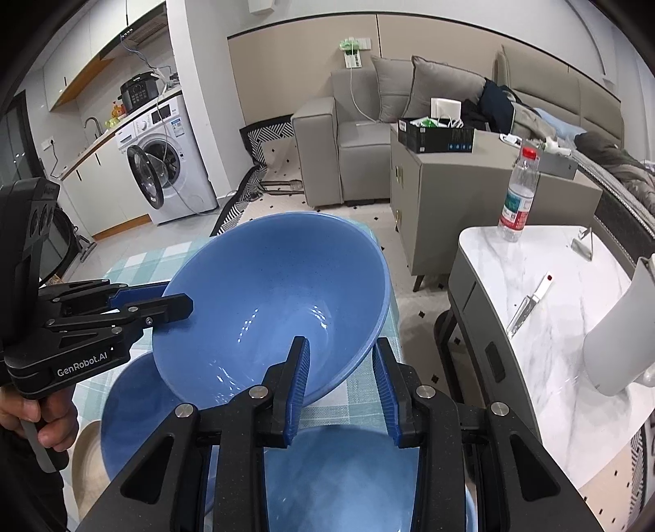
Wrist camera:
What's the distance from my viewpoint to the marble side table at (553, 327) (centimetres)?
Approx. 32.8 centimetres.

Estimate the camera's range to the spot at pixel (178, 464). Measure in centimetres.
Approx. 4.2 centimetres.

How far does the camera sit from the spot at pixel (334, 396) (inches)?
Approx. 9.3 inches.

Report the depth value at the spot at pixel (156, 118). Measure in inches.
Approx. 36.6 inches.

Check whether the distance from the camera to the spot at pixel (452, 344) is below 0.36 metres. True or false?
False.

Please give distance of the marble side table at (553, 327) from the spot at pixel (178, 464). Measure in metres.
Approx. 0.519 metres.

